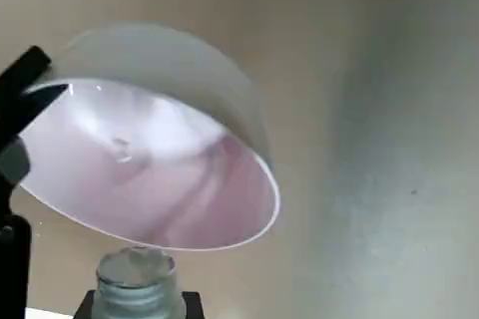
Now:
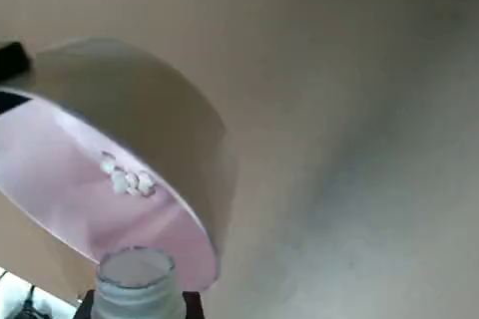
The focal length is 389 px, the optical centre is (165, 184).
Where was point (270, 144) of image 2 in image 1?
[292, 105]
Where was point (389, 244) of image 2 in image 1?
[446, 166]
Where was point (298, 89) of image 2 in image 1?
[303, 41]
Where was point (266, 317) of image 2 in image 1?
[343, 282]
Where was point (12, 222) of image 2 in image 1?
[66, 266]
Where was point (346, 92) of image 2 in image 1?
[351, 28]
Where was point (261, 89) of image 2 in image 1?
[267, 54]
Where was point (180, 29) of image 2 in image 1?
[172, 24]
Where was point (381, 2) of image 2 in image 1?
out of view
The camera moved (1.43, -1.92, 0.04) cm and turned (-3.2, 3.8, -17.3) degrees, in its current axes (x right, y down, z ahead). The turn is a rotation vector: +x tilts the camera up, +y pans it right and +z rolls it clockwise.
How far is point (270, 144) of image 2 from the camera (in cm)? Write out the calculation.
Same point in image 1: (292, 105)
Lens distortion: small
Without the rotation = (292, 105) rotated by (3.2, -3.8, 17.3) degrees = (286, 122)
Disparity in y = 122 - 144 = -22 px
Pixels from centre = 122 - 184 = -62 px
Depth = (focal length × move down - pixels from centre × move ahead) / disparity = (389 × (-1.92) - (-62) × 0.04) / (-22) = (-746.88 - (-2.48)) / (-22) = -744.4 / (-22) = 33.8 cm
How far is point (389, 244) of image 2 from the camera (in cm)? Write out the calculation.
Same point in image 1: (446, 166)
Lens distortion: small
Without the rotation = (446, 166) rotated by (3.2, -3.8, 17.3) degrees = (405, 223)
Disparity in y = 223 - 244 = -21 px
Pixels from centre = 223 - 184 = 39 px
Depth = (focal length × move down - pixels from centre × move ahead) / disparity = (389 × (-1.92) - 39 × 0.04) / (-21) = (-746.88 - 1.56) / (-21) = -748.44 / (-21) = 35.6 cm
